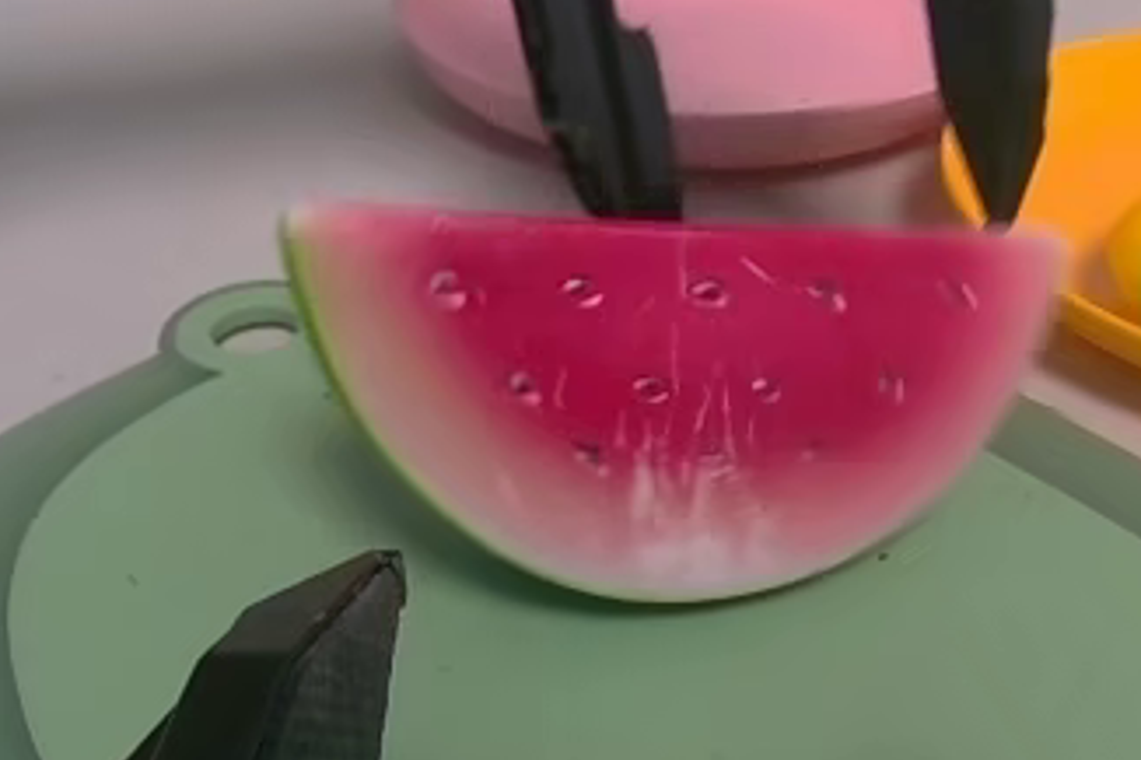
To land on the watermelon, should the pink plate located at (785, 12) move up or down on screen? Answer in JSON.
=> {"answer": "down"}
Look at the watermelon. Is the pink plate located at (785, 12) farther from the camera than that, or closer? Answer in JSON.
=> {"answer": "farther"}
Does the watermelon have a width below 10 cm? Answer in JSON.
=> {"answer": true}
